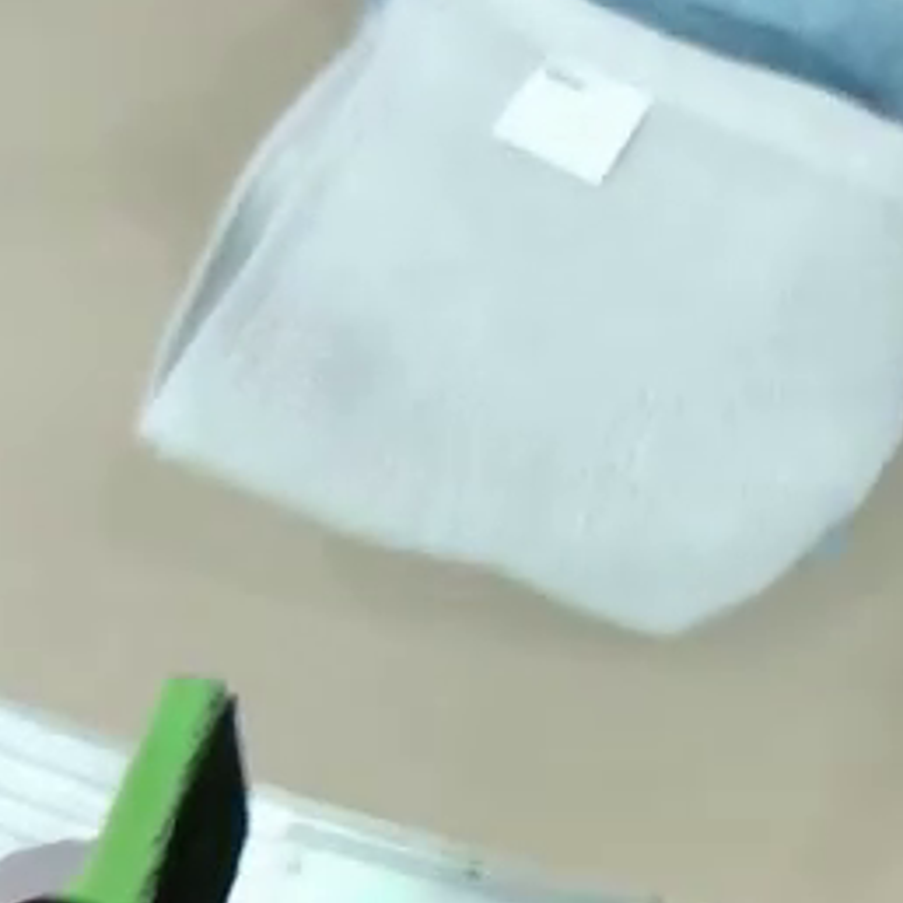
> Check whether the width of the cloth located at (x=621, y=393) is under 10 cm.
nope
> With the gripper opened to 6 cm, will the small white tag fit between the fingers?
yep
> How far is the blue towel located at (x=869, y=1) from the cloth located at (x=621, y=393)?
The distance of the blue towel located at (x=869, y=1) from the cloth located at (x=621, y=393) is about 12.2 cm.
